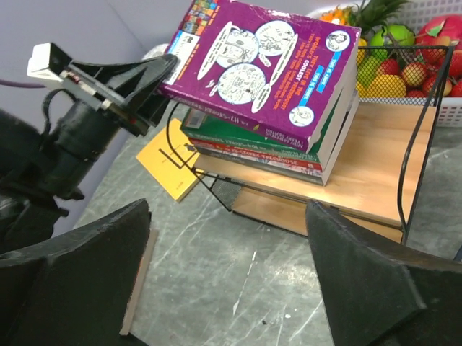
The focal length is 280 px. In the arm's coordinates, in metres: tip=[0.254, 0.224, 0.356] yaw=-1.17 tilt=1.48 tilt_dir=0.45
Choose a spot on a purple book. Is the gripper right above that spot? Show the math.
Purple book: pixel (267, 70)
Going straight down, the gripper lands at: (333, 306)
Error right in the picture ≈ 0.012 m (as if seen from straight overhead; perspective puts the point's pixel left of the landing spot)
Error up in the picture ≈ 0.180 m
Picture right, in the arm's axes = (cos(yaw), sin(yaw)) = (cos(-1.17), sin(-1.17)) = (0.390, -0.921)
Picture up, in the arm's axes = (-sin(yaw), cos(yaw)) = (0.921, 0.390)
Move = error right × picture right + error up × picture up = 0.012 × (0.390, -0.921) + 0.180 × (0.921, 0.390) = (0.170, 0.059) m
New position = tip + move = (0.254, 0.224) + (0.170, 0.059) = (0.424, 0.283) m
Length of the move = √(0.170² + 0.059²) = 0.180 m
Lined up (within 0.02 m)? 0.180 ≥ 0.02, so no
